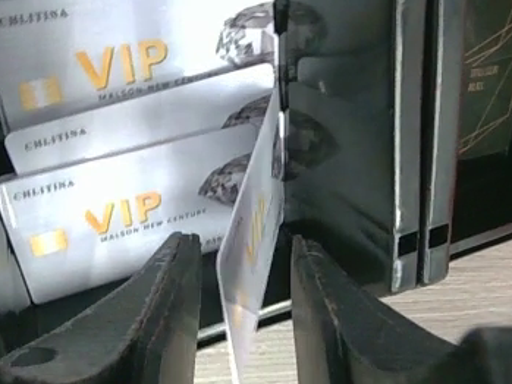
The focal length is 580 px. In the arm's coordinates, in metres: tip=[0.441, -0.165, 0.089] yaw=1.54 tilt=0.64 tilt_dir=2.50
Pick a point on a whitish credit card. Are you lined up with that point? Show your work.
Whitish credit card: at (71, 52)
Where the gripper would land if it went straight down: (180, 177)
Error right in the picture ≈ -0.032 m
Error up in the picture ≈ 0.045 m
Picture right, in the arm's axes = (cos(yaw), sin(yaw)) = (cos(1.54), sin(1.54)) = (0.031, 1.000)
Picture up, in the arm's axes = (-sin(yaw), cos(yaw)) = (-1.000, 0.031)
Move = error right × picture right + error up × picture up = -0.032 × (0.031, 1.000) + 0.045 × (-1.000, 0.031) = (-0.046, -0.031) m
Goal = tip + move = (0.441, -0.165) + (-0.046, -0.031) = (0.395, -0.196) m
Length of the move = √((-0.046)² + (-0.031)²) = 0.055 m
Lined up (within 0.02 m)? 0.055 ≥ 0.02, so no
